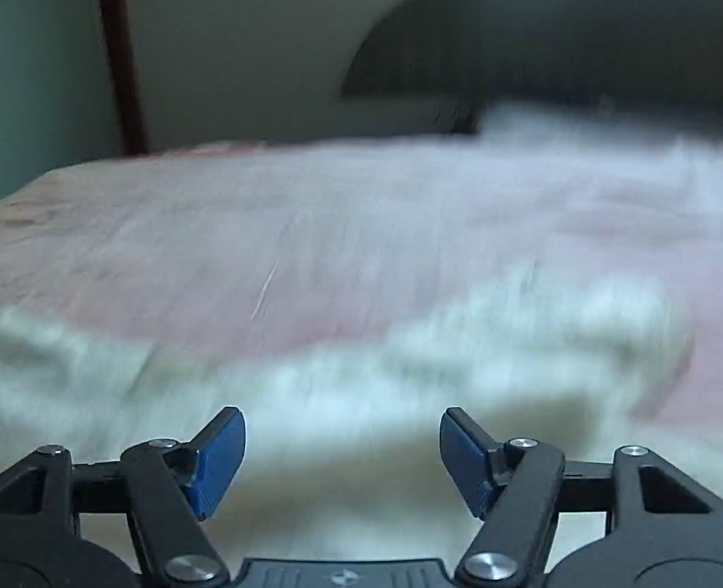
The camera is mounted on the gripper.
Question: Straight-line distance, the surface at 457,230 to the surface at 572,168?
a) 0.212 m
b) 0.105 m
Answer: a) 0.212 m

Question: How far does the camera sit from the surface at 210,76?
a) 1.445 m
b) 0.957 m
Answer: a) 1.445 m

Question: What is the Euclidean distance between the surface at 308,507 and the surface at 321,153?
a) 0.766 m
b) 0.454 m
c) 1.290 m
d) 0.269 m
Answer: b) 0.454 m

Question: Give me the range from the camera to the surface at 572,168.
a) 0.479 m
b) 0.229 m
Answer: a) 0.479 m

